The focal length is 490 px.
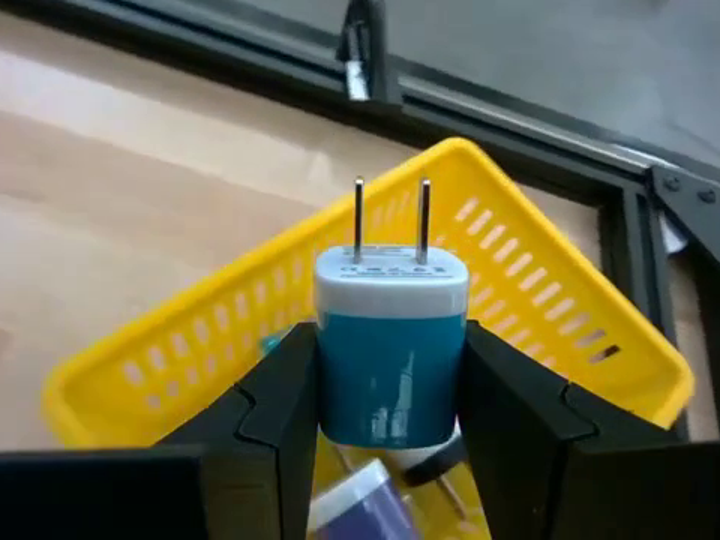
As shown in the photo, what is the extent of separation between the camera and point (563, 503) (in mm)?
61

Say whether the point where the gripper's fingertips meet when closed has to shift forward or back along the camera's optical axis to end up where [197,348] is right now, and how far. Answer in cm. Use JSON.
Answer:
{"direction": "forward", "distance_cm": 3.2}

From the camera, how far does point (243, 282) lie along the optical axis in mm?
138

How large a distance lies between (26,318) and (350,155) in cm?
15.1

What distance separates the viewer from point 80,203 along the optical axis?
7.64 inches

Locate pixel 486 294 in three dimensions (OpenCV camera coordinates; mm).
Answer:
(49, 10, 192)

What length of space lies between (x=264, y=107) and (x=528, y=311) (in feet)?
0.505

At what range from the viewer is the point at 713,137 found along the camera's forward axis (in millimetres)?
1787

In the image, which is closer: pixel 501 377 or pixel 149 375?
pixel 501 377

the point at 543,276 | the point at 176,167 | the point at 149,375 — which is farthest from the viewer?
the point at 176,167

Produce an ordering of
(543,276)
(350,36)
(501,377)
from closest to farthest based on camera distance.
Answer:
1. (501,377)
2. (543,276)
3. (350,36)

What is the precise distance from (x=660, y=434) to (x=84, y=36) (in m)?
0.272

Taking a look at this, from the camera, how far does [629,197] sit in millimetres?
243

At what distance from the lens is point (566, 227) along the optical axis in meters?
0.248

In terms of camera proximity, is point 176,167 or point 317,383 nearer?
point 317,383

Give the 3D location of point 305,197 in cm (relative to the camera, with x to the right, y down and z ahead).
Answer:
(-2.5, -3.3, 22.0)

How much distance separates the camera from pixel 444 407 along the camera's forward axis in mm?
95

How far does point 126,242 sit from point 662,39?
2.424 metres

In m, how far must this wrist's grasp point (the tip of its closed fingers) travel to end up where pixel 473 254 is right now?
0.091

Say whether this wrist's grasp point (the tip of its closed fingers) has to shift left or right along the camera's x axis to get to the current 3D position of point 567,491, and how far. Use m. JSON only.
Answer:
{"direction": "right", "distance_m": 0.017}

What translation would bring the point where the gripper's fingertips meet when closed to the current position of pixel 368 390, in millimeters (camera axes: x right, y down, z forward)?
(-7, 5, -17)

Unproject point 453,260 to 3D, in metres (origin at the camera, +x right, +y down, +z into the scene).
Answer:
(0.019, -0.002, 0.101)

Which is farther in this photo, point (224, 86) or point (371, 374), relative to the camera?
point (224, 86)

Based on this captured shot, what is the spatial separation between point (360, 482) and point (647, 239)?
0.618 feet

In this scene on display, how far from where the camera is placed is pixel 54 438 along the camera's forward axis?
15.7 centimetres

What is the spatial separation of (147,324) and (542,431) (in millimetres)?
98

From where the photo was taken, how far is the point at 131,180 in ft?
0.668
